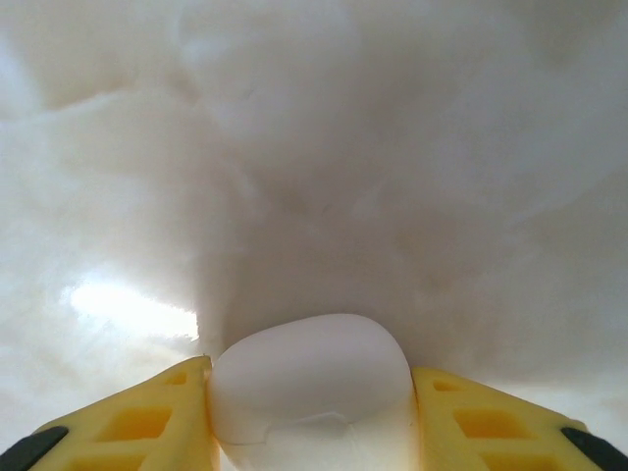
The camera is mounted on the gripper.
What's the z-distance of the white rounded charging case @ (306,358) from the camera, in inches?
Close to 2.9 in.
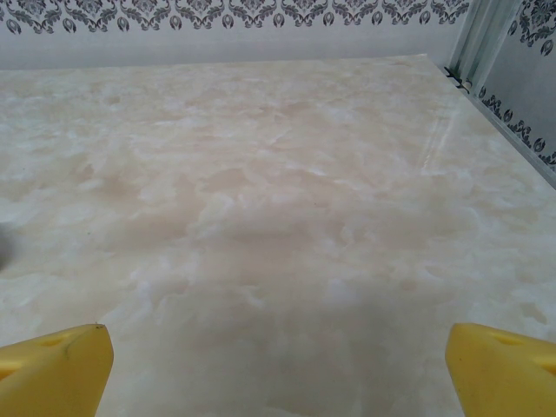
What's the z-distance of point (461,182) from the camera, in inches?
Close to 10.6 in.
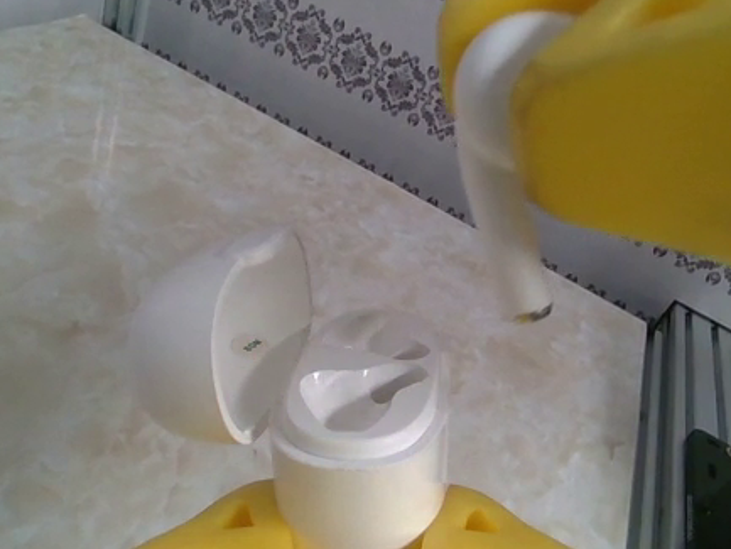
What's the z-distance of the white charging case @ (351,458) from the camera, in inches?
Close to 2.8 in.
